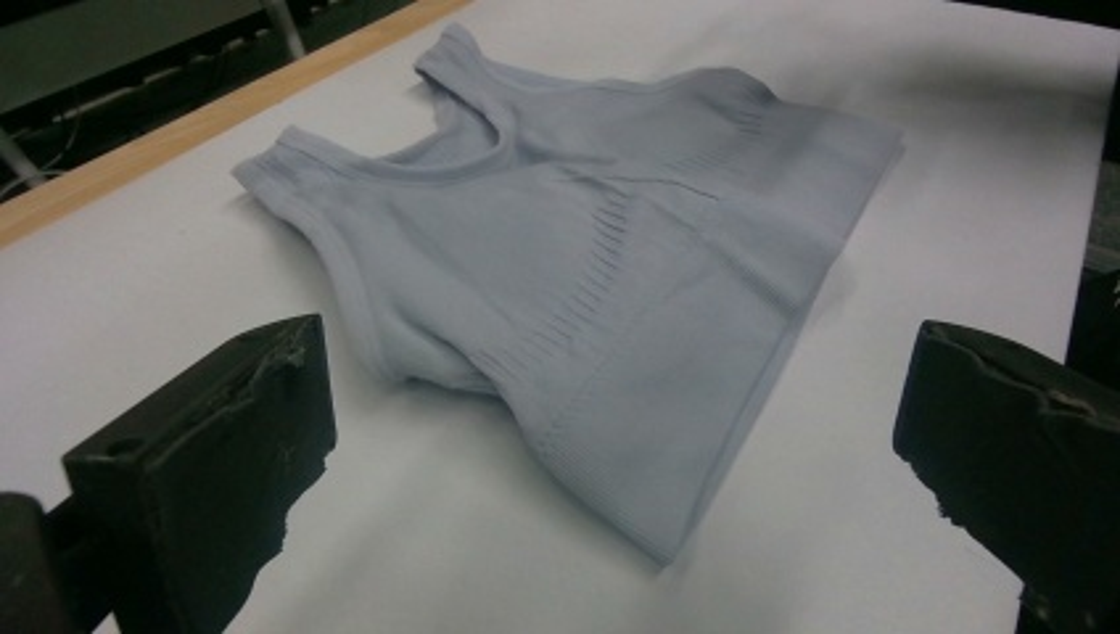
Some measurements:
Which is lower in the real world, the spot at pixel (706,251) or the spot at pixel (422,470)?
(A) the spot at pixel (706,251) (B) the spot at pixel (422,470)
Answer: (B)
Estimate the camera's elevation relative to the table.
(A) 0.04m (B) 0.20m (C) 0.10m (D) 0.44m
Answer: (B)
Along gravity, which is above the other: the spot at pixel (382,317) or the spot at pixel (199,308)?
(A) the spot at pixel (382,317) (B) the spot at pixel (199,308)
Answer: (A)
